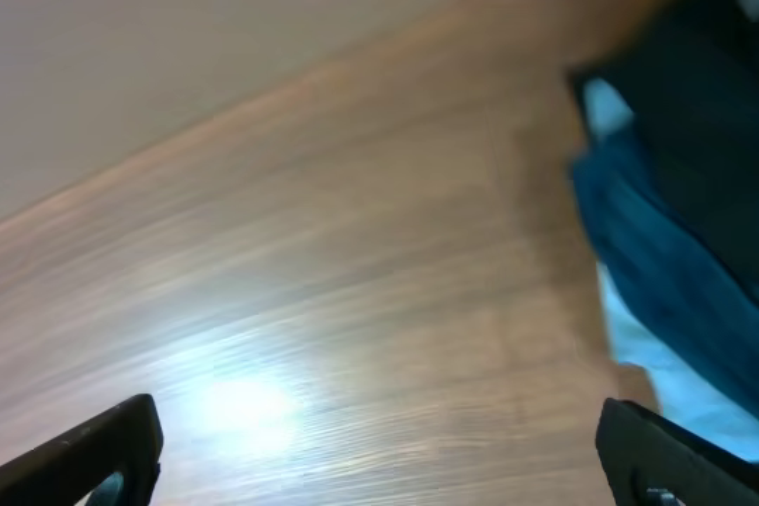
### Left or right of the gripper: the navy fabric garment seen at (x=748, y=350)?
Right.

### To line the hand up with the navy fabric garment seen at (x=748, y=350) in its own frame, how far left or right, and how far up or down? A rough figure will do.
Right 18 cm, down 7 cm.

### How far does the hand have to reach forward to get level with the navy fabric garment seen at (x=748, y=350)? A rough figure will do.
11 cm.

